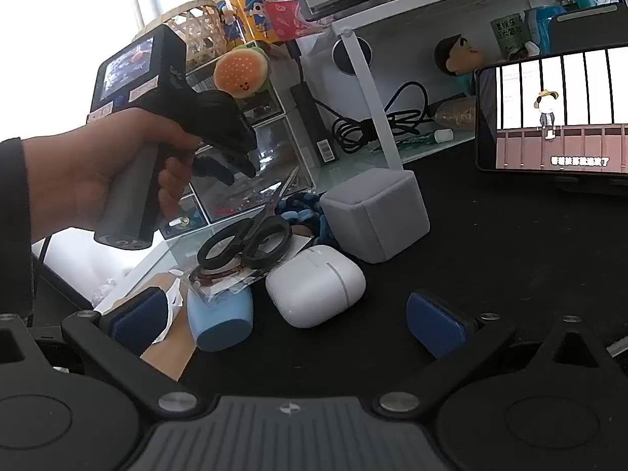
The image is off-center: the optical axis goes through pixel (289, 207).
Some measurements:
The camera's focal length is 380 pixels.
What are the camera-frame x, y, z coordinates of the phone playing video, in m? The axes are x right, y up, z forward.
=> 0.175, 0.051, 0.151
